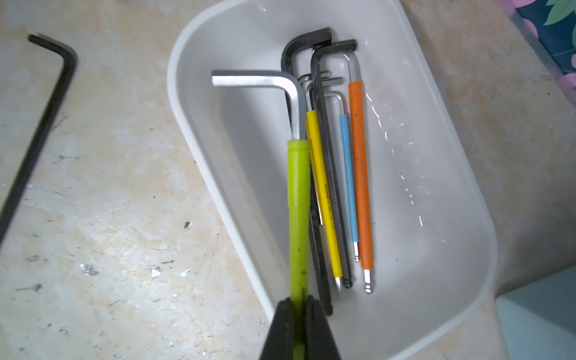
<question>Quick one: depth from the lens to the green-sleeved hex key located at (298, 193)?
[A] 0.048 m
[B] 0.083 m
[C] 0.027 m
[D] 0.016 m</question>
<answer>B</answer>
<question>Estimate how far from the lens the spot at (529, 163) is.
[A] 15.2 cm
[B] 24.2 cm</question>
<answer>B</answer>
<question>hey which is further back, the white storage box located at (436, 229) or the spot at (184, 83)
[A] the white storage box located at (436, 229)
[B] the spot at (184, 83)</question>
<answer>A</answer>
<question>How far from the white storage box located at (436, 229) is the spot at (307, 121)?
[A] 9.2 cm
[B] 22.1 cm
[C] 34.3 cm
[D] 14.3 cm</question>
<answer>D</answer>
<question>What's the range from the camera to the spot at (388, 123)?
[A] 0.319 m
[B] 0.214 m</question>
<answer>B</answer>
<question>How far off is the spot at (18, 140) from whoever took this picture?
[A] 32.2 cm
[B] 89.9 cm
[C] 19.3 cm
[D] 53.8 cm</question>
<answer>C</answer>
